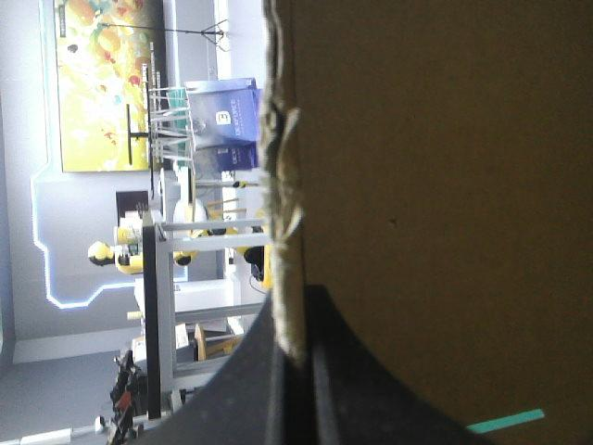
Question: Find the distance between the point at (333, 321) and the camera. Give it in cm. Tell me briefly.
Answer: From where the picture was taken, the point at (333, 321) is about 9.6 centimetres away.

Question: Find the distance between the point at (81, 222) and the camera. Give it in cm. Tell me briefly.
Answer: From where the picture was taken, the point at (81, 222) is about 424.5 centimetres away.

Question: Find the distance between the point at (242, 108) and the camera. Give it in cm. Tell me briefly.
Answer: From where the picture was taken, the point at (242, 108) is about 199.1 centimetres away.

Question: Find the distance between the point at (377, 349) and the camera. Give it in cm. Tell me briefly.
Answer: From where the picture was taken, the point at (377, 349) is about 15.5 centimetres away.

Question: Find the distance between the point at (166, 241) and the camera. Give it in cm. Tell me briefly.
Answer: From where the picture was taken, the point at (166, 241) is about 167.4 centimetres away.

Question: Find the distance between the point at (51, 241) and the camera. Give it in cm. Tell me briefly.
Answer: From where the picture was taken, the point at (51, 241) is about 421.4 centimetres away.

